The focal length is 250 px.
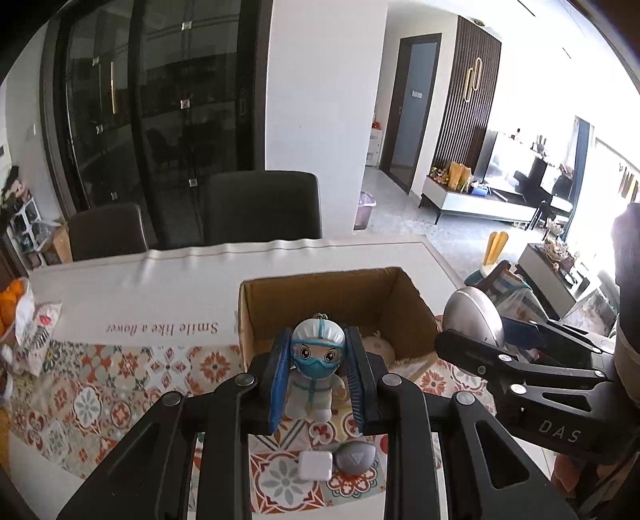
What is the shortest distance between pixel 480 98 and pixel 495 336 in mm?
2937

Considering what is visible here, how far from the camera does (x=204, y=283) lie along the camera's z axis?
50.4 cm

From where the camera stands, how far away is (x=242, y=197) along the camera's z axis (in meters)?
0.72

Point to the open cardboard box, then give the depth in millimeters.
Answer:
(256, 308), 344 millimeters

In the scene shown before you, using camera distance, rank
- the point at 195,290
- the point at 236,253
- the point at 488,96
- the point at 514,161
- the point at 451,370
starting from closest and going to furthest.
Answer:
the point at 451,370 → the point at 195,290 → the point at 236,253 → the point at 488,96 → the point at 514,161

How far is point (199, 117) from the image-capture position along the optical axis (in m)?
1.06

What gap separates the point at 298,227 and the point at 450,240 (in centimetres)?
191.2

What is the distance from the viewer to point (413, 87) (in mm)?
2568

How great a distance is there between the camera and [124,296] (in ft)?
1.46

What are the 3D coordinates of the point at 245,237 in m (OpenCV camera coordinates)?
(-0.232, -0.110, 0.763)

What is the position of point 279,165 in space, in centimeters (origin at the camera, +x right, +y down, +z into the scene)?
(-21.7, -60.2, 128.7)

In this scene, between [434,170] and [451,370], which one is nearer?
[451,370]

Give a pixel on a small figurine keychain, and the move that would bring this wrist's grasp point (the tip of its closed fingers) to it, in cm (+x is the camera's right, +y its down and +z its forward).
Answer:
[317, 370], offset (0.0, 0.9, -2.8)

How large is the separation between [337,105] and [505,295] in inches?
47.08

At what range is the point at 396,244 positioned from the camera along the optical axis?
671mm

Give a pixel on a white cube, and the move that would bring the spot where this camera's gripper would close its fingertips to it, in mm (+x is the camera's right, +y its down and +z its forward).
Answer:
(316, 466), offset (-1, 217, 115)

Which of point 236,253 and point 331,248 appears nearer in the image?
point 236,253

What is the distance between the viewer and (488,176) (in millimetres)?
2355

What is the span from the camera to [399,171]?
3.32m

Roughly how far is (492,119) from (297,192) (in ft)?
9.11
